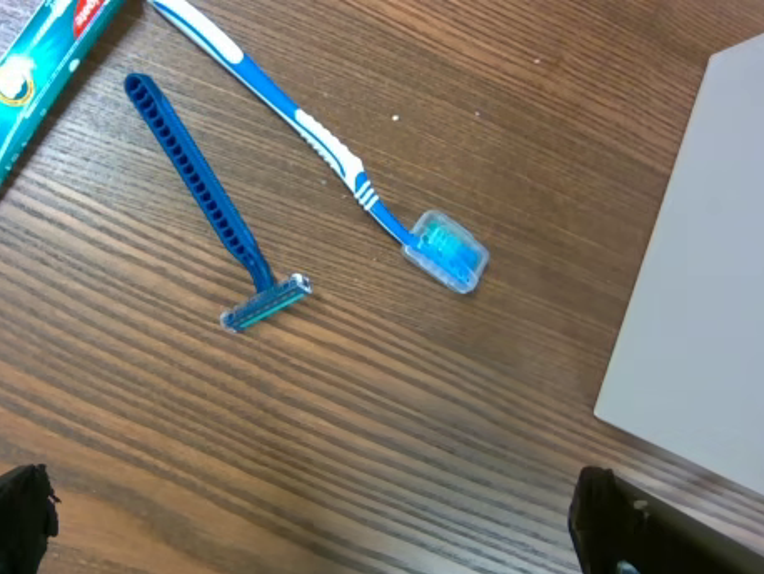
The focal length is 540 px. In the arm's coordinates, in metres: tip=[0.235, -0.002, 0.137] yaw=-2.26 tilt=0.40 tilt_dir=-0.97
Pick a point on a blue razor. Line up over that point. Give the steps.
Blue razor: pixel (277, 294)
Going straight down, the gripper lands at: (274, 352)
Error right in the image ≈ 0.001 m
Error up in the image ≈ 0.027 m
Image right, in the arm's axes = (cos(yaw), sin(yaw)) = (cos(-2.26), sin(-2.26)) = (-0.636, -0.772)
Image up, in the arm's axes = (-sin(yaw), cos(yaw)) = (0.772, -0.636)
Move = error right × image right + error up × image up = 0.001 × (-0.636, -0.772) + 0.027 × (0.772, -0.636) = (0.020, -0.018) m
Goal = tip + move = (0.235, -0.002) + (0.020, -0.018) = (0.255, -0.020) m
Length of the move = √(0.020² + (-0.018)²) = 0.027 m
Lined up before the move (within 0.02 m)? 0.027 ≥ 0.02, so no
